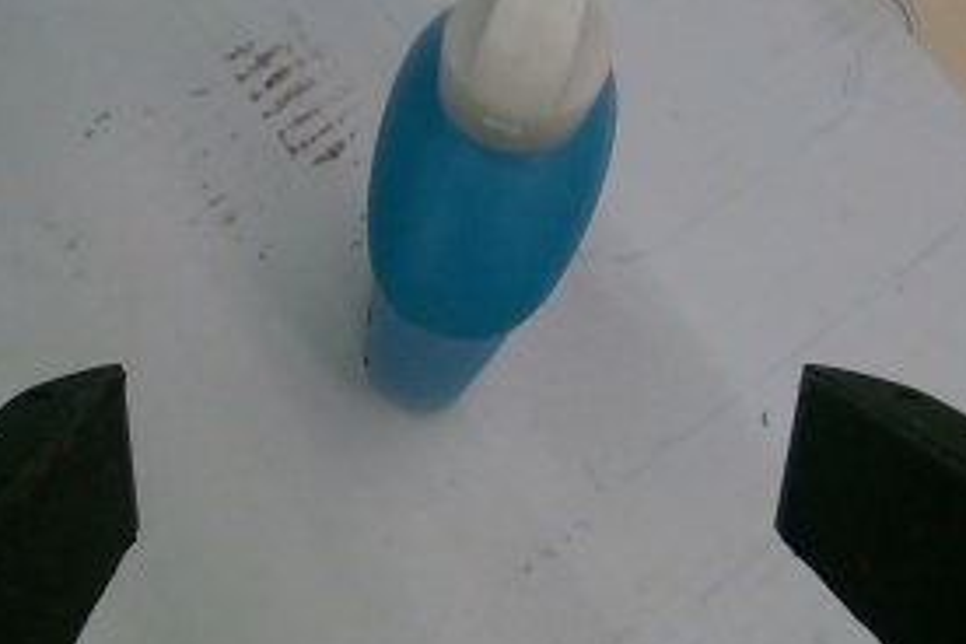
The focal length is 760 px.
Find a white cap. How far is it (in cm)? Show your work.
Location: (526, 40)
Edges: (442, 43), (607, 43)
Apparent size = 607 − 442 = 165 px
True size ≈ 3.1 cm
Depth = focal length × true size ÷ apparent size = 760 × 3.1 ÷ 165 = 14.3 cm
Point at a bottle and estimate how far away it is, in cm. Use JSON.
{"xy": [502, 110], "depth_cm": 14.3}
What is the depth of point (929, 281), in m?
0.340
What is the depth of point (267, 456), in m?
0.317
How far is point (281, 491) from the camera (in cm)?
31.4
